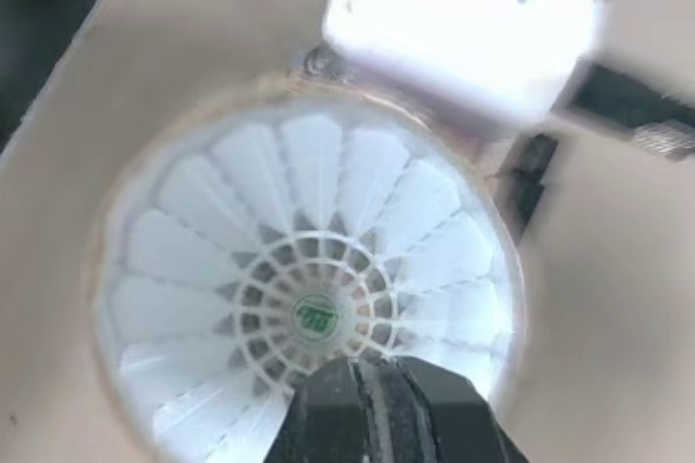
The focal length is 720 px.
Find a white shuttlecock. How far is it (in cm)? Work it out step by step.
Pixel: (304, 231)
Endpoints: (104, 358), (490, 205)
Apparent size = sqrt((490 - 104)**2 + (358 - 205)**2) = 415 px
Real size ~ 7.4 cm
Distance = focal length * real size / apparent size = 720 * 7.4 / 415 = 12.8 cm
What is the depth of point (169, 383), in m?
0.13
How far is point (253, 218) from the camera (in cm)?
13.4
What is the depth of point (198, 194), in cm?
13.2
